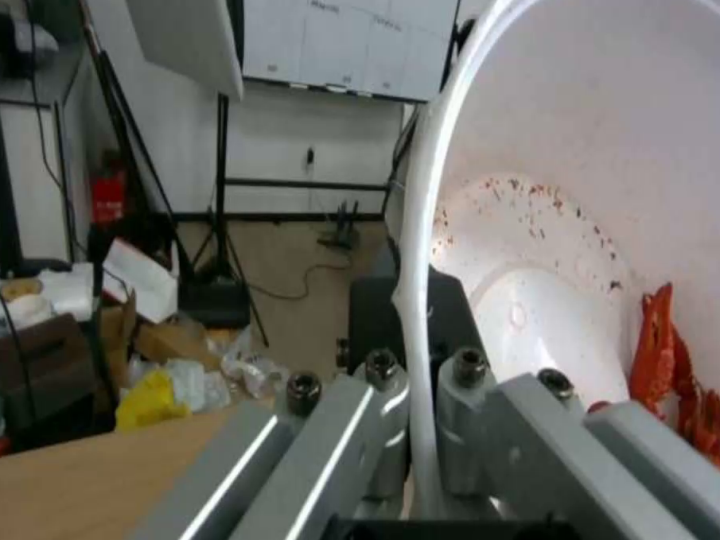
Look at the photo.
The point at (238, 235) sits 2.8 m from the camera.
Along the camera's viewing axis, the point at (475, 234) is 0.2 m out.
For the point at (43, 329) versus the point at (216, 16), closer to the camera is the point at (43, 329).
